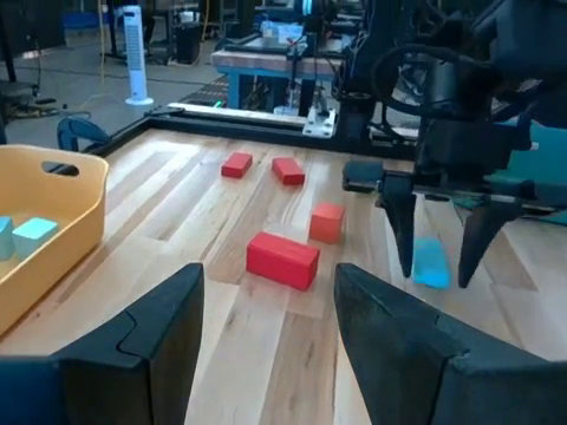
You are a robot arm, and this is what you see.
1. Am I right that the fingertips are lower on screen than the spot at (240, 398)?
no
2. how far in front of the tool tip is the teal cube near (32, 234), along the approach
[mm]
approximately 218 millimeters
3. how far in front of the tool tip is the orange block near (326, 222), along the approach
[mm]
approximately 274 millimeters
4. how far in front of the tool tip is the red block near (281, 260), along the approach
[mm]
approximately 204 millimeters
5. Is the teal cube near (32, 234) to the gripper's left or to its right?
left
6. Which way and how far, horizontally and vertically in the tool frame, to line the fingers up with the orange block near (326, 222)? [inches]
right by 3.1 inches / down by 3.4 inches
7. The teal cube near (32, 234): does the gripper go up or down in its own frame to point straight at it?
down
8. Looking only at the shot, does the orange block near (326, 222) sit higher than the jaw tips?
yes
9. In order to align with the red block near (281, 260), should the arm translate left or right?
right
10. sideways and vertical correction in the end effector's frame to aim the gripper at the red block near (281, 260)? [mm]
right by 26 millimeters / down by 95 millimeters
